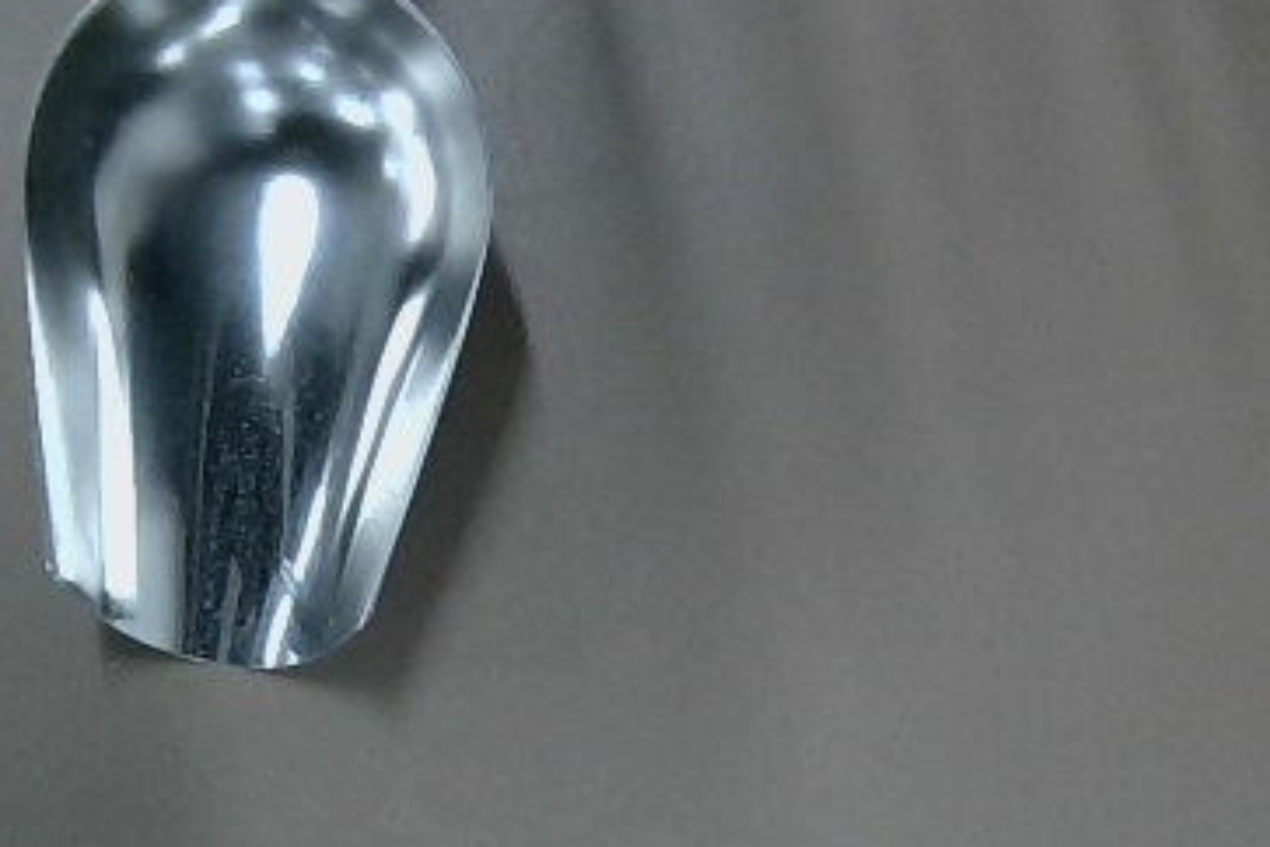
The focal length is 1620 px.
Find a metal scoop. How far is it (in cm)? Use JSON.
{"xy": [257, 341], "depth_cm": 33.8}
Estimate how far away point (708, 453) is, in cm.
36.7
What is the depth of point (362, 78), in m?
0.328
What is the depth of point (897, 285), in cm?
37.0
